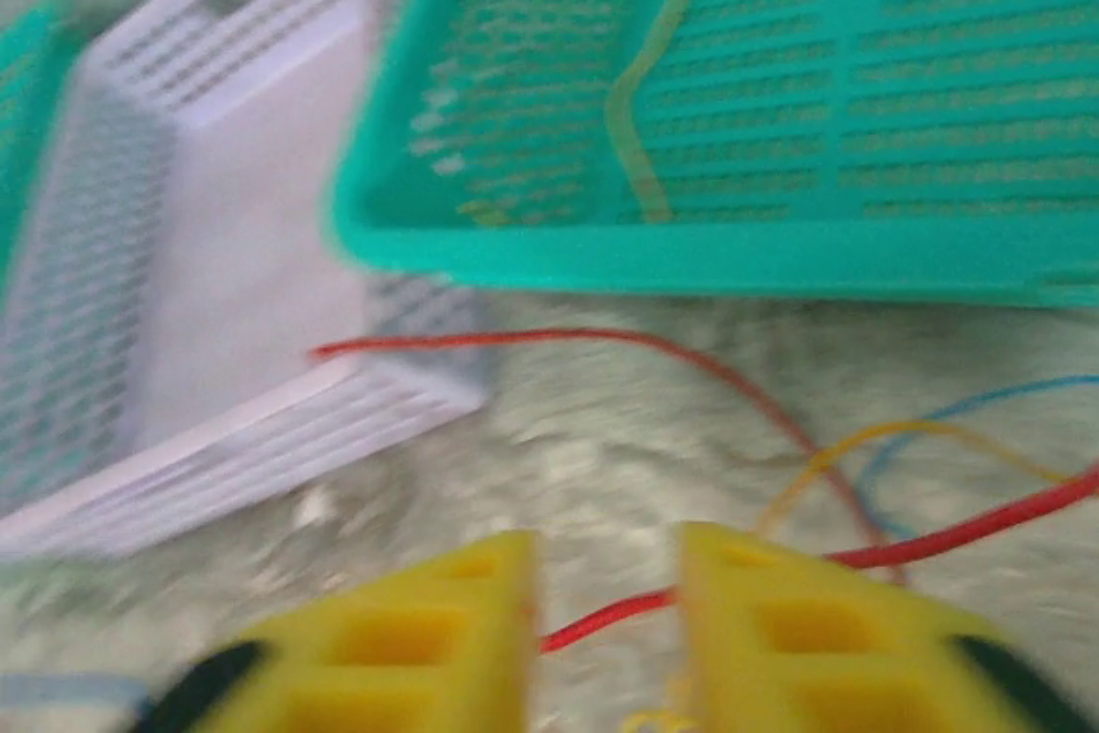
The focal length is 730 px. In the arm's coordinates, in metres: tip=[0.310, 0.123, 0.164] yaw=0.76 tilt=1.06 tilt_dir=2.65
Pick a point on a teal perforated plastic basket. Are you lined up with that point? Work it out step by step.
Teal perforated plastic basket: at (899, 105)
Spot straight below the gripper: (867, 640)
Offset right in the image ≈ 0.047 m
Offset up in the image ≈ 0.173 m
Image right, in the arm's axes = (cos(yaw), sin(yaw)) = (cos(0.76), sin(0.76)) = (0.725, 0.689)
Image up, in the arm's axes = (-sin(yaw), cos(yaw)) = (-0.689, 0.725)
Move = offset right × image right + offset up × image up = 0.047 × (0.725, 0.689) + 0.173 × (-0.689, 0.725) = (-0.085, 0.158) m
Goal = tip + move = (0.310, 0.123) + (-0.085, 0.158) = (0.225, 0.281) m
Length of the move = √((-0.085)² + 0.158²) = 0.179 m
Lined up (within 0.02 m)? 0.179 ≥ 0.02, so no
